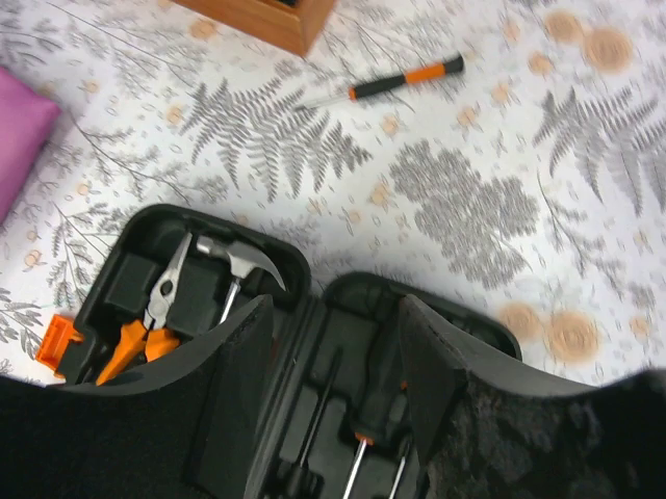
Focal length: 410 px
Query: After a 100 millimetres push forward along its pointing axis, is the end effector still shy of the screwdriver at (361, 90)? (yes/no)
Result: Yes
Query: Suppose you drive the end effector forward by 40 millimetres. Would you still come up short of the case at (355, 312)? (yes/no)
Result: Yes
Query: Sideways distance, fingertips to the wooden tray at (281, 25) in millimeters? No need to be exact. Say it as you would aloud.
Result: Left: forty-three millimetres
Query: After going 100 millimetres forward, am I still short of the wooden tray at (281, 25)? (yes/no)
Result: Yes
